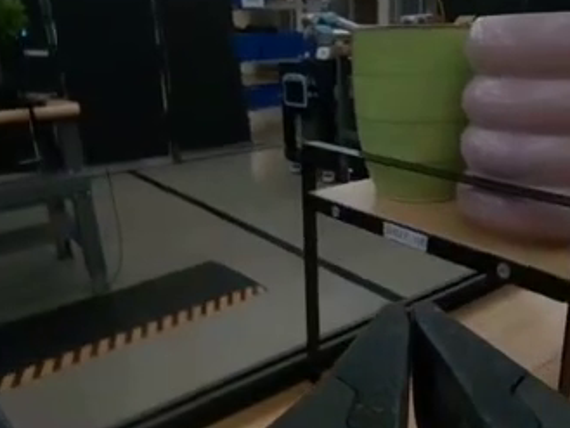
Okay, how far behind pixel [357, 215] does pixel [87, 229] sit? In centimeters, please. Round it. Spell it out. Two hundred thirty-eight centimetres
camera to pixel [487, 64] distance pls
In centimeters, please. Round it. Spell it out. Twenty-five centimetres
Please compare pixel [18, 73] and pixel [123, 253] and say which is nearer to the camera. Pixel [123, 253]
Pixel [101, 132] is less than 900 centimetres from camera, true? Yes
